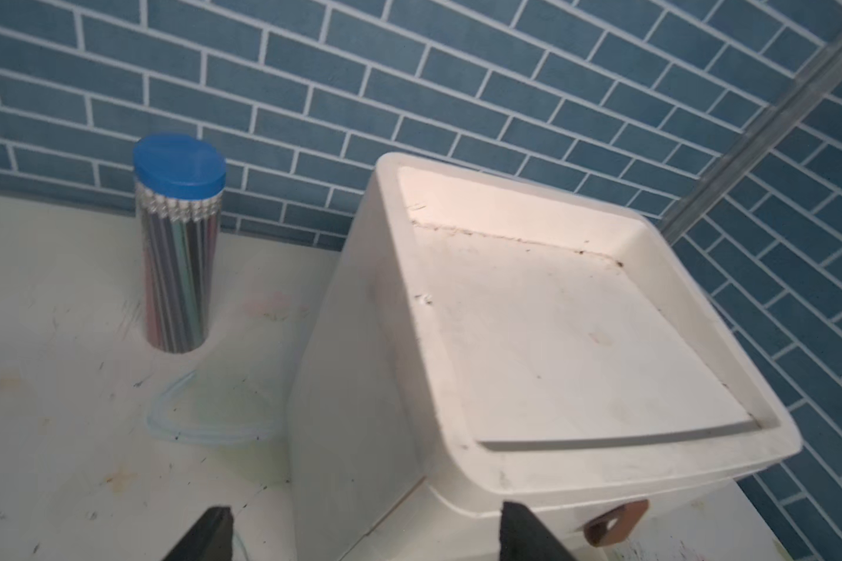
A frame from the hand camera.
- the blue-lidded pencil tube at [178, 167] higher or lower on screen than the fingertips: higher
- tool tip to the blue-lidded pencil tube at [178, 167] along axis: 249mm
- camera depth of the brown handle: 226mm
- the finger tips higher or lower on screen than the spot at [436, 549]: higher
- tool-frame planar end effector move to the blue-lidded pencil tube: left: 143mm / up: 27mm
